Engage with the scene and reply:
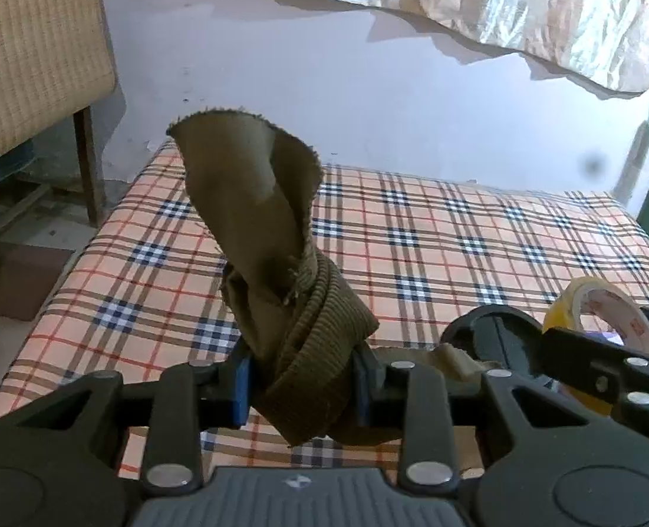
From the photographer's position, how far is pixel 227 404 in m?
0.097

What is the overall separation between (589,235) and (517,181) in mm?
566

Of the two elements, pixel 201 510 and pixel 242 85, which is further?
pixel 242 85

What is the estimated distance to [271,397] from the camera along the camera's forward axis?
12.1cm

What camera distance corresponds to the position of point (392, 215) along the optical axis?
0.588 metres

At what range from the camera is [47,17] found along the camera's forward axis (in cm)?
62.2

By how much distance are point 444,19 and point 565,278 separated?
68.0 cm

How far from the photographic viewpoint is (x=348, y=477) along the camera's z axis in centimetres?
6.1

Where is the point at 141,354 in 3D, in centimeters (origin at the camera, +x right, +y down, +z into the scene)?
(-15.8, 8.0, 35.5)

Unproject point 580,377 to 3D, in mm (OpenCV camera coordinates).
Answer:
(89, 40, 132)

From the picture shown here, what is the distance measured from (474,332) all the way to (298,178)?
18.4 centimetres

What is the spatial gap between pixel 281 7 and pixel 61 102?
21.46 inches

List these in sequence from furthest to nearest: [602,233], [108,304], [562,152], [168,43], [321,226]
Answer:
[562,152]
[168,43]
[602,233]
[321,226]
[108,304]

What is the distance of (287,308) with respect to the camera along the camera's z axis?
0.420 ft

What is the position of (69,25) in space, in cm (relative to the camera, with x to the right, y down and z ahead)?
(-51.1, -47.9, 68.5)

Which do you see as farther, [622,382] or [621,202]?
[621,202]

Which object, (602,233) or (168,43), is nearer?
(602,233)

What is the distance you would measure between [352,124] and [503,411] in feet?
3.526

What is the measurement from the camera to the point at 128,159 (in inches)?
45.57

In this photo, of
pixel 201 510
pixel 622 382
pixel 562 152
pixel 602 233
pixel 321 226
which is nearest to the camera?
pixel 201 510

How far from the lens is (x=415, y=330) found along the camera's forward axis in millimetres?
430

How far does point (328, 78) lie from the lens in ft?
3.325

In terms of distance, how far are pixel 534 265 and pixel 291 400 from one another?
511 mm
